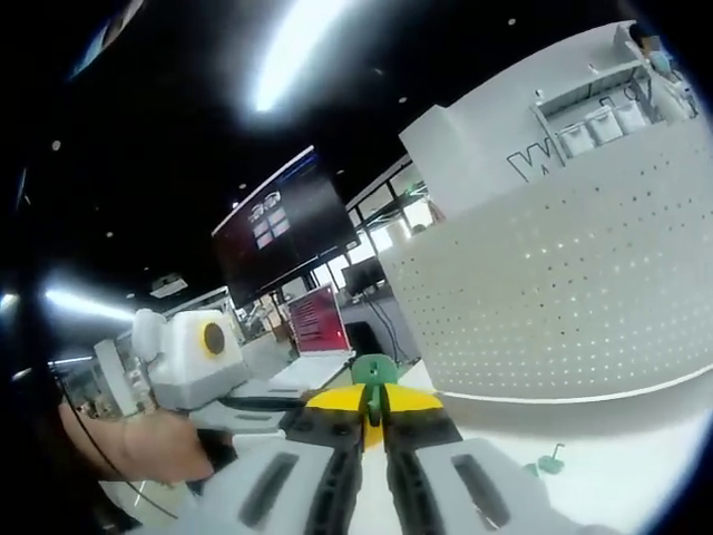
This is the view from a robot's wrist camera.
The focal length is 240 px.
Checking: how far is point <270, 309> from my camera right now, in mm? About 4401 mm from the camera.
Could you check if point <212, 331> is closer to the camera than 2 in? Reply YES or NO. NO
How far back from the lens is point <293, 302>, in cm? I'd estimate 94.0 cm.
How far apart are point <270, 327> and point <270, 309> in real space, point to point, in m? Best guess: 0.391 m.
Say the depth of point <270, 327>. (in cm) Looks like 445.8 cm.
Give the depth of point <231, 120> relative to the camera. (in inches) It's roughly 61.9 in from the lens.
